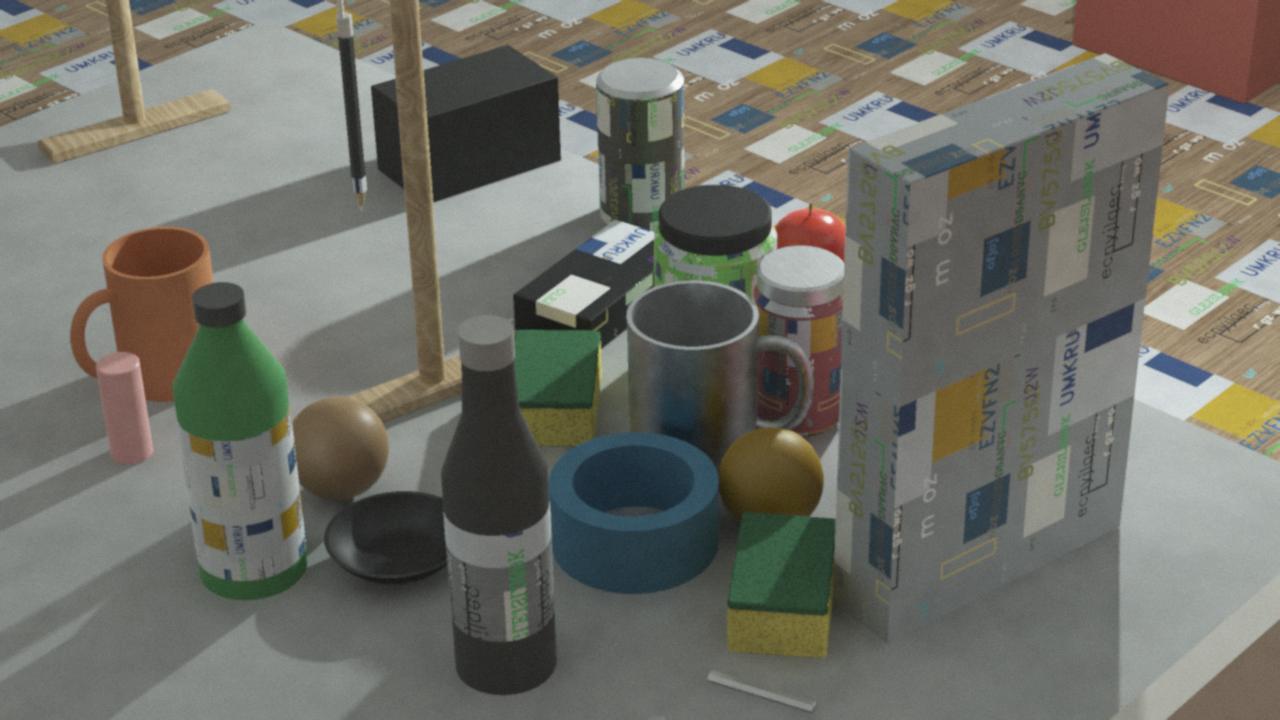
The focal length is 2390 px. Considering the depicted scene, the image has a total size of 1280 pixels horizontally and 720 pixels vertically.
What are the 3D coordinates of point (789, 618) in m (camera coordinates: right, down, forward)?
(0.087, 0.151, 1.393)

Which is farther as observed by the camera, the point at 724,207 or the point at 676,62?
the point at 676,62

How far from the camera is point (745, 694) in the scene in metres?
1.382

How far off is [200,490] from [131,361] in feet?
0.558

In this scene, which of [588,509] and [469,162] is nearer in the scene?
[588,509]

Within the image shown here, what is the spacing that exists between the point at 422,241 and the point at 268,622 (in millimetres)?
286

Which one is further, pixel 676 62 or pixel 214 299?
pixel 676 62

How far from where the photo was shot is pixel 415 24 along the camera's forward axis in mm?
1501

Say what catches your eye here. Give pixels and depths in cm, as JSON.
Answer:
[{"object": "mug", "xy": [703, 378], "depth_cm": 150.3}, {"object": "sponge", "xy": [782, 585], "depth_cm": 140.5}]

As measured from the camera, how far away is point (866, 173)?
1.279 meters

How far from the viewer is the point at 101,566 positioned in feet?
4.906

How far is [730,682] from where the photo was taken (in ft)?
4.538

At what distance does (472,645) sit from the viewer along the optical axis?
1.371 m

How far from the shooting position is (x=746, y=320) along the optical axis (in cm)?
154.9

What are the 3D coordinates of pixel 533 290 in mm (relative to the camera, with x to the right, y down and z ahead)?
(-76, -50, 1709)

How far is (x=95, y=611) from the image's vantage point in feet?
4.781

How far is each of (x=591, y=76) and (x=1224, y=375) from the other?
3.784ft

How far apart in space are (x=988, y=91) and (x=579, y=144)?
621 millimetres
